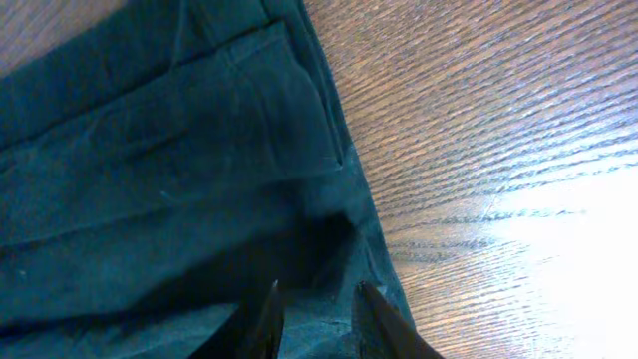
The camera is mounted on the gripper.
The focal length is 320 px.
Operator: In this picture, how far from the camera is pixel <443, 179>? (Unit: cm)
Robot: 12.3 cm.
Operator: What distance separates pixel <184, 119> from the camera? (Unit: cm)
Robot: 13.9 cm.
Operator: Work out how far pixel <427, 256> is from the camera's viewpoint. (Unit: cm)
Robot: 13.2 cm.
